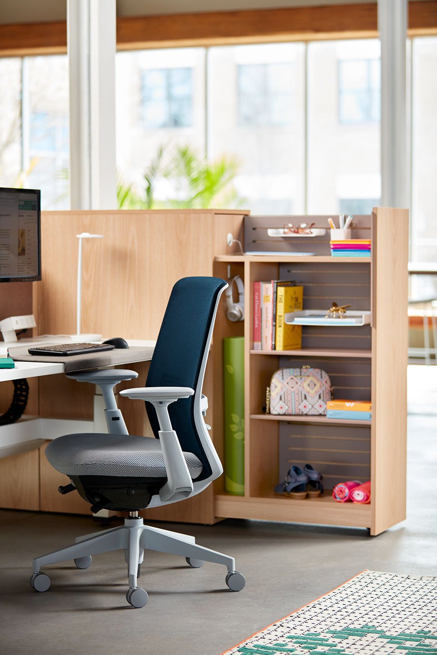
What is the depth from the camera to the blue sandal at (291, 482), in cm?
599.2
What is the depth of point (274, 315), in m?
5.879
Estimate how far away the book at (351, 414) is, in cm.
571.9
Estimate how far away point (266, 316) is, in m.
5.885
